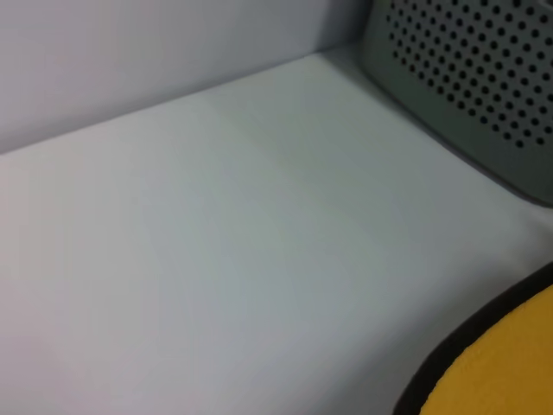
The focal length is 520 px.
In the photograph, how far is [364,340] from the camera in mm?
283

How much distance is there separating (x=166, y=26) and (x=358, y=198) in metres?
0.171

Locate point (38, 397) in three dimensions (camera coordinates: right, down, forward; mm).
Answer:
(-103, 83, 236)

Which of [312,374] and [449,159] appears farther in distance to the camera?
[449,159]

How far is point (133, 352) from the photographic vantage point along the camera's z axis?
25.7cm

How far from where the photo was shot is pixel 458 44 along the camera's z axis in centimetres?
37.8

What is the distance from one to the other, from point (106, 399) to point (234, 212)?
0.432 ft

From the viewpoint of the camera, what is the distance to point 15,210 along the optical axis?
0.301 m

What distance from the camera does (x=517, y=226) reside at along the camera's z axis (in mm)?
365

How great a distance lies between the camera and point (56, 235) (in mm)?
294

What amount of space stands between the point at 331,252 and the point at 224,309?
7.7cm

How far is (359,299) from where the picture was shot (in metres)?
0.300

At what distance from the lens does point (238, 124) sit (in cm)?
38.6

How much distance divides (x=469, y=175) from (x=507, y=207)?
3.5 cm

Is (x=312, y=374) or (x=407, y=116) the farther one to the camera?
(x=407, y=116)

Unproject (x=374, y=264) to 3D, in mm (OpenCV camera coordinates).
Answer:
(63, 33, 318)

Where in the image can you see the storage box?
(467, 86)

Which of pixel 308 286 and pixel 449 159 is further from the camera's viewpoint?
pixel 449 159
